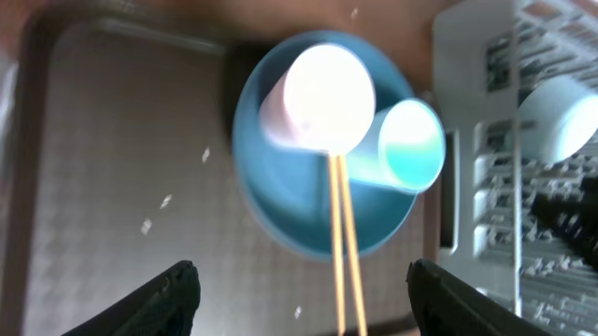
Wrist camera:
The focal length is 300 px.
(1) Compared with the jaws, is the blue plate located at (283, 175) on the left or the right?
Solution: left
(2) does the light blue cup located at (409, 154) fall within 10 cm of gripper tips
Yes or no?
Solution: No
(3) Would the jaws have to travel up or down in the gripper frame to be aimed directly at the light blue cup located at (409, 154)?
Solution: down
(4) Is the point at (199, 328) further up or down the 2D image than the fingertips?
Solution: Down
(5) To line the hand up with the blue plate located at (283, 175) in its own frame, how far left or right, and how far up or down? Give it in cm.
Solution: left by 1.7 / down by 6.4
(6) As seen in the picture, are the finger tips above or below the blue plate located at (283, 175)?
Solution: Below
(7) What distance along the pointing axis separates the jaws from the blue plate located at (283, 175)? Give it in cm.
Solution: 19.1
